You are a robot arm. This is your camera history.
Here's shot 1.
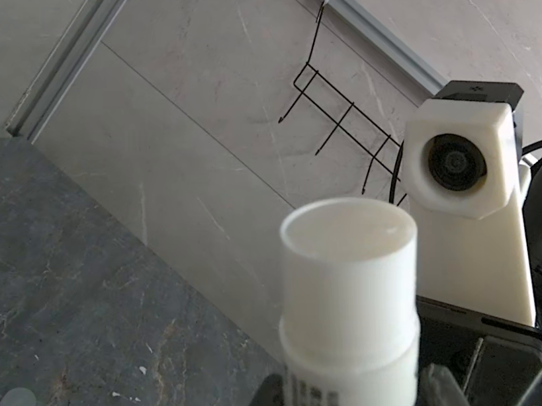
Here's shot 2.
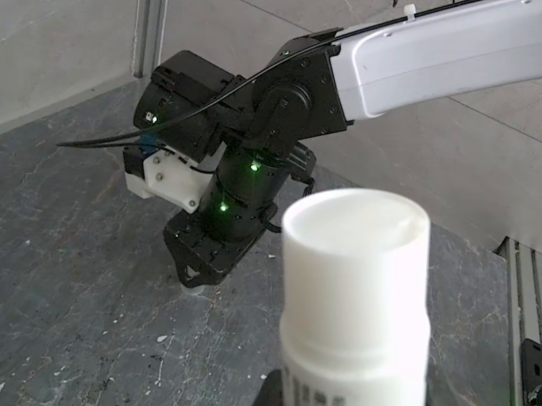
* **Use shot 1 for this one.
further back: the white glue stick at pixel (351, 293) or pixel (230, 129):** Pixel (230, 129).
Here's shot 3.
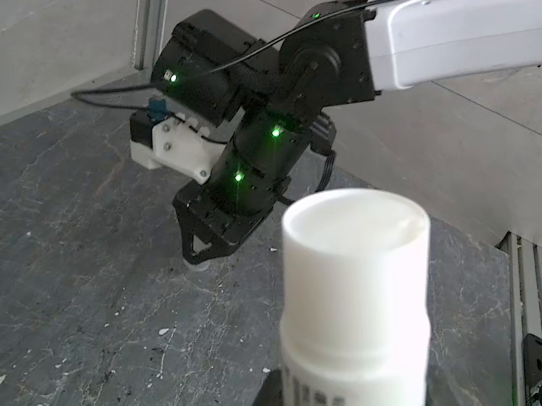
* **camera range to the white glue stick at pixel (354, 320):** 64 mm.
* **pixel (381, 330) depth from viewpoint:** 64 mm.
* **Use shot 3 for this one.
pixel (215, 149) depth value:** 424 mm.
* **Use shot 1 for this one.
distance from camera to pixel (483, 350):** 138 mm.
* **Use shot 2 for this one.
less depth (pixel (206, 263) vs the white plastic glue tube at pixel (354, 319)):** The white plastic glue tube at pixel (354, 319).
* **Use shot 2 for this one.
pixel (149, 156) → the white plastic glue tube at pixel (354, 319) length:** 408 mm.
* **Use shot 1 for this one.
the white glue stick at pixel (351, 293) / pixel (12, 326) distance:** 544 mm.
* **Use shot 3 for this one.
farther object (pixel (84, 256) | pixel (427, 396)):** Pixel (84, 256).
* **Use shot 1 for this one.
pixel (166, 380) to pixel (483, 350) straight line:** 514 mm.
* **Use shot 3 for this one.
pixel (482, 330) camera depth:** 551 mm.
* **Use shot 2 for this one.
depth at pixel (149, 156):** 450 mm.
